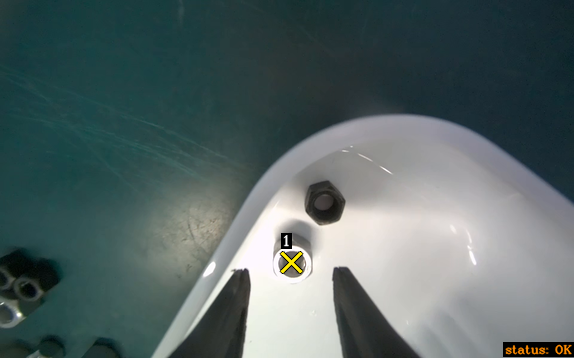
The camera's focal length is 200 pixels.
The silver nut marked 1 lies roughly 0.028 metres from the fingertips.
